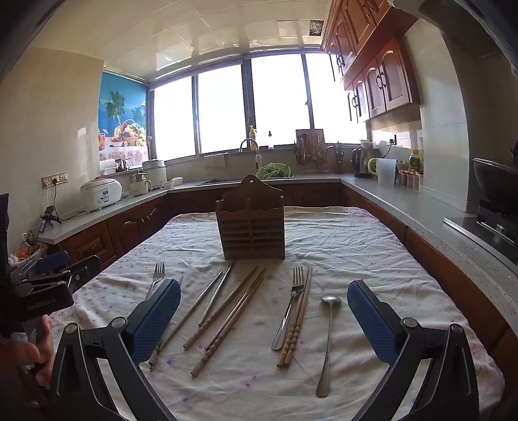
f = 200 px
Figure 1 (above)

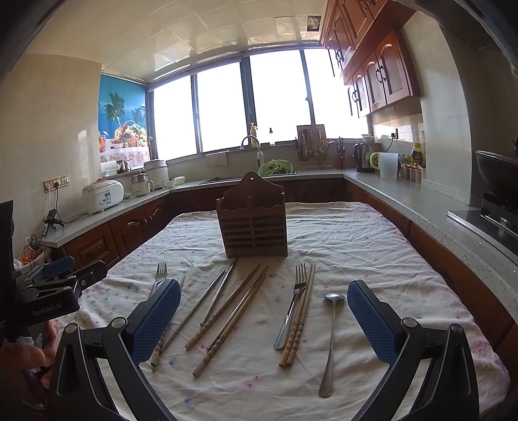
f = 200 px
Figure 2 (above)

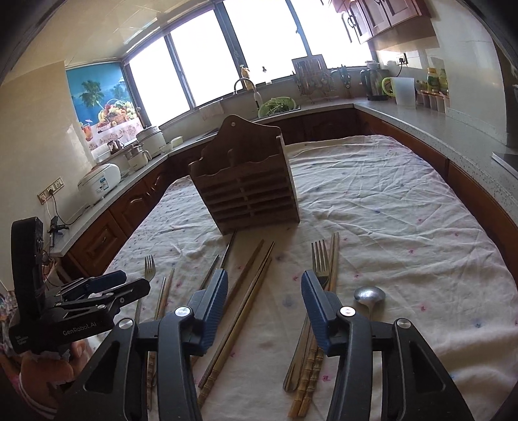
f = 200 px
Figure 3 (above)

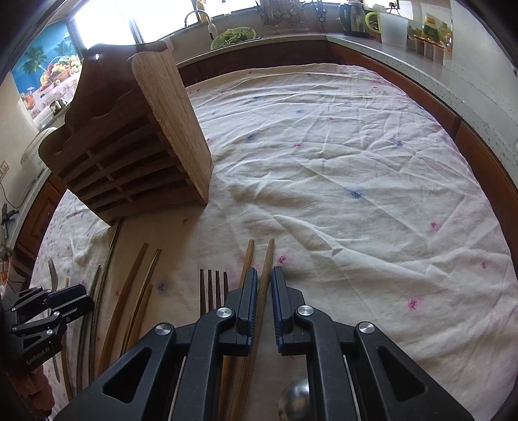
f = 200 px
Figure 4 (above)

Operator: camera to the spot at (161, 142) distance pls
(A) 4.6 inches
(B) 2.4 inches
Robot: A
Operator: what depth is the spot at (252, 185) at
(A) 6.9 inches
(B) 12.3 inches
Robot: A
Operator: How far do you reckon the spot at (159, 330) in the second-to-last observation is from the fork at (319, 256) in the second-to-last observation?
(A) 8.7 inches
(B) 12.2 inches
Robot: A
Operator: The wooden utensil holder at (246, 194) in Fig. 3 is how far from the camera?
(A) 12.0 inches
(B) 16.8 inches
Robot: A
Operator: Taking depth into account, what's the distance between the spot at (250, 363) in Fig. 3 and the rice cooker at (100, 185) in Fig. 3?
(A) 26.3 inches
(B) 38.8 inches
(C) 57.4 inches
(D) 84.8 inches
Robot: C
